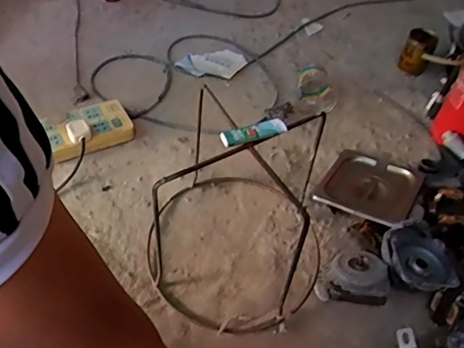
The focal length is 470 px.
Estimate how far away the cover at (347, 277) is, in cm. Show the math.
Endpoints: (314, 286), (390, 286)
Physical span ≈ 11.9 cm
Apparent span = 390 − 314 = 76 px
Depth = focal length × physical span / apparent span = 470 × 11.9 / 76 = 73.6 cm
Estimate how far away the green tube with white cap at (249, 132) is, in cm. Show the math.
Endpoints: (221, 141), (286, 125)
Physical span ≈ 8.2 cm
Apparent span = √((286 − 221)² + (141 − 125)²) = 67 px
Depth = focal length × physical span / apparent span = 470 × 8.2 / 67 = 57.5 cm
